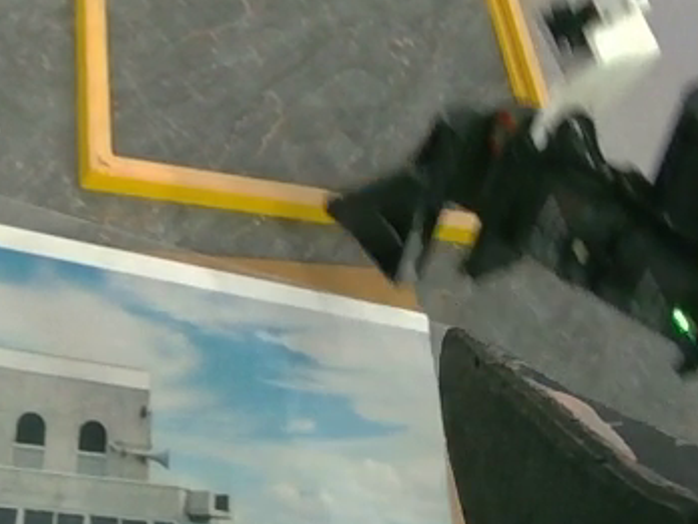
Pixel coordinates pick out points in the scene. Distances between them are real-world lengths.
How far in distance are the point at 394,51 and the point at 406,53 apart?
13 mm

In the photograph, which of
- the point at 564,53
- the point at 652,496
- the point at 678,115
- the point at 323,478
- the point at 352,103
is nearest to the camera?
the point at 652,496

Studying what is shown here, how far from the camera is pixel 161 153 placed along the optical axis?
1.895 ft

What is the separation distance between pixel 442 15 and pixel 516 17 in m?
0.08

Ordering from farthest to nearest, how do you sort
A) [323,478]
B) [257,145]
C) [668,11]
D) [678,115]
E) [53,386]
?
[668,11]
[257,145]
[323,478]
[53,386]
[678,115]

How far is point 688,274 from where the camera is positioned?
418 mm

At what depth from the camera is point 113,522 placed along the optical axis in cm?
45.4

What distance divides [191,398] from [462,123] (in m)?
0.22

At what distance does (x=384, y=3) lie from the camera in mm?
783

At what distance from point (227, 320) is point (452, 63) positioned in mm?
372

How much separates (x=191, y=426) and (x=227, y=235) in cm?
13.7

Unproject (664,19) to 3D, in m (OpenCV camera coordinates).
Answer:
(0.266, -0.210, 0.797)

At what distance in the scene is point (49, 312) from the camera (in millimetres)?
480

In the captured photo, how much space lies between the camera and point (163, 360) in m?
0.51

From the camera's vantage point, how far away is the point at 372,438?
573 mm

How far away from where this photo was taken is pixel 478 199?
46.2 centimetres

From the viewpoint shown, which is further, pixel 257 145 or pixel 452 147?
pixel 257 145

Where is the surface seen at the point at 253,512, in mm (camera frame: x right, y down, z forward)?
(-57, 146, 503)

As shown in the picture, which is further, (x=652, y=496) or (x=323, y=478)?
(x=323, y=478)

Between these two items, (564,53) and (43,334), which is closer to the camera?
(564,53)

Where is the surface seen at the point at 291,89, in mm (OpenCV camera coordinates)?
(-46, -134, 673)

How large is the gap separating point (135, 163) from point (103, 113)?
0.04 metres

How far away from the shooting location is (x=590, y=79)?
0.44m
